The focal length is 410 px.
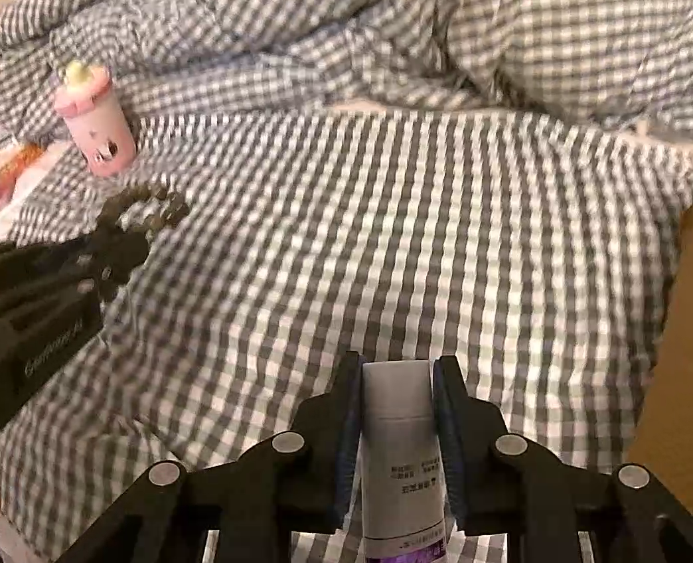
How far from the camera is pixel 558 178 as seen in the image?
0.352m

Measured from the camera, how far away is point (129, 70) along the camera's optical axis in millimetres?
491

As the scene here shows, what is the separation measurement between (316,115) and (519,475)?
1.559 feet

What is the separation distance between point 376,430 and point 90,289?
0.114 metres

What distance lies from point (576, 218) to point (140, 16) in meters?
0.588

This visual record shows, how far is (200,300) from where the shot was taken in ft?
1.104

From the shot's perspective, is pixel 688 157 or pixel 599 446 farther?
pixel 688 157

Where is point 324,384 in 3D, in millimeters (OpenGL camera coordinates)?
(-16, -71, -278)

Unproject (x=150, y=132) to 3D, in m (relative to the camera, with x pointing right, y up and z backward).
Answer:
(-0.294, 0.210, -0.525)

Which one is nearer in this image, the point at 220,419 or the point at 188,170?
the point at 220,419

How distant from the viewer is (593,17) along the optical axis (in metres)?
0.284

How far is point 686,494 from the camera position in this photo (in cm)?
11.6

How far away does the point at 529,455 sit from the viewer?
0.223ft

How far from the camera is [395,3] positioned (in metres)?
0.373

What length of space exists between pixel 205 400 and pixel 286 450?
23.4cm

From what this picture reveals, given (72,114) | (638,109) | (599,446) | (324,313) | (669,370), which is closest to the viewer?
(669,370)

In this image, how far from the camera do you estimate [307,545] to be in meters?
0.216

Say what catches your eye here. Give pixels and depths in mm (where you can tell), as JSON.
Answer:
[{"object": "grey-white tube", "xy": [402, 471], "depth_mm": 102}, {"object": "beads", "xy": [156, 206]}]
